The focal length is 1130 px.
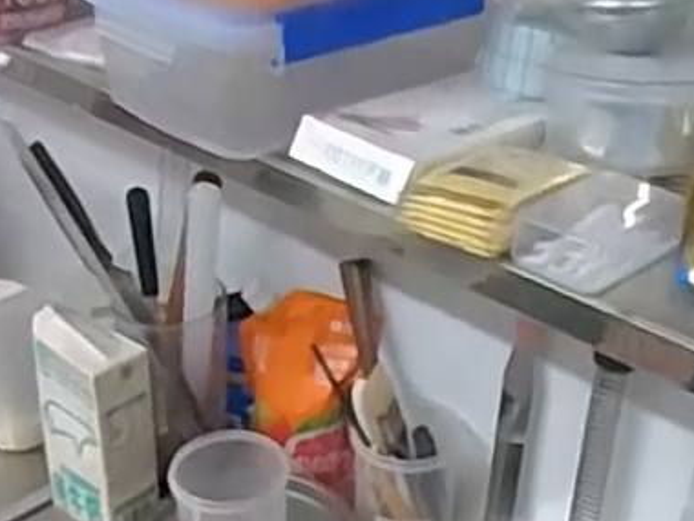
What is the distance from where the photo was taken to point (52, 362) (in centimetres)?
99.7

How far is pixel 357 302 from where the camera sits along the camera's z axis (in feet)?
3.346

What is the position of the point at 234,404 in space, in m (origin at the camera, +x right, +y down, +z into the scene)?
(-0.110, 0.142, 1.113)

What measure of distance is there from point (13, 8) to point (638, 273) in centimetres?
53.3

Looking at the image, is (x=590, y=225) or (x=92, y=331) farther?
(x=92, y=331)

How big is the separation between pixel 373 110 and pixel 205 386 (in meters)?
0.455

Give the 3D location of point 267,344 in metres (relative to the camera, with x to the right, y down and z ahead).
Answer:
(-0.074, 0.079, 1.064)

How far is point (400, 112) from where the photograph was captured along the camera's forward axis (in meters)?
0.707

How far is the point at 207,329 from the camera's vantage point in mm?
1052

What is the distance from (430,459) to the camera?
3.133ft

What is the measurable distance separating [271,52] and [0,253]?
0.809m

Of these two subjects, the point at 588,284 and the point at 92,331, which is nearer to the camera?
the point at 588,284

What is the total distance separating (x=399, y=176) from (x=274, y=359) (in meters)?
0.460

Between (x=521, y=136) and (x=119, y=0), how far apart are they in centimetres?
26.8

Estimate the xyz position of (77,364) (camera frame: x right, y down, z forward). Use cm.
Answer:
(-22.7, 8.8, 96.2)

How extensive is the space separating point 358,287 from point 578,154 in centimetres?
39.2

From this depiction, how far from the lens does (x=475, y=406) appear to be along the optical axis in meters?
1.185

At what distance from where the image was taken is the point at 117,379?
96.2 centimetres

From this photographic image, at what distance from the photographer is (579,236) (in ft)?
1.973

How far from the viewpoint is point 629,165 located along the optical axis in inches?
25.41
